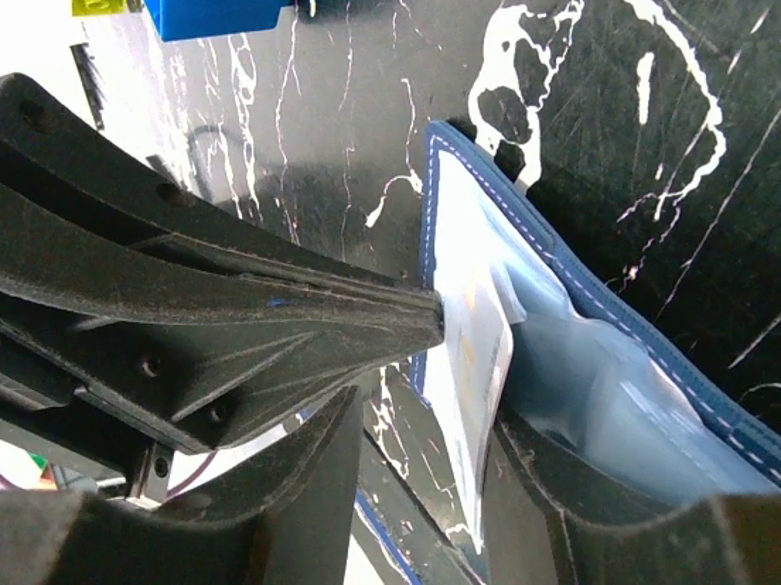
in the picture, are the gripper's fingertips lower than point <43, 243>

Yes.

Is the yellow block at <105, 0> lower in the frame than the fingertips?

No.

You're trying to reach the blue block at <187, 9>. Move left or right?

For the blue block at <187, 9>, it's left.

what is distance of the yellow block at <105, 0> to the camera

336 mm.

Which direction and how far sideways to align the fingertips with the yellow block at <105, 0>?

It's 193 mm left.

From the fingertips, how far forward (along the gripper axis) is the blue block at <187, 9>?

The blue block at <187, 9>: 92 mm.

